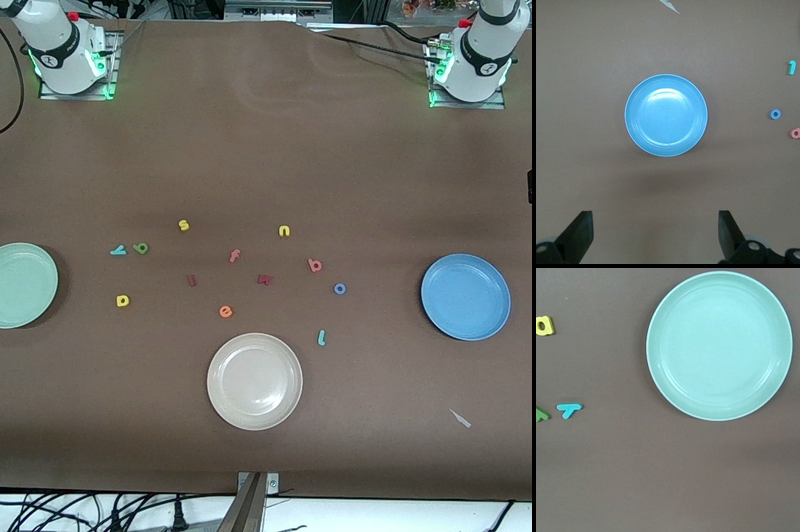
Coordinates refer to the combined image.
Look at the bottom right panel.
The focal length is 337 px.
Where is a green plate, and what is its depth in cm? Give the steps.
Pixel: (718, 345)
Endpoints: (719, 271), (719, 421)
Size in the image = 421 − 271 = 150 px
Real size ≈ 20.0 cm
Distance = focal length × real size ÷ size in the image = 337 × 20.0 ÷ 150 = 44.9 cm
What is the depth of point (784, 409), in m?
0.512
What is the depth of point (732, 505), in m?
0.568
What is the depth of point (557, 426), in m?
0.510
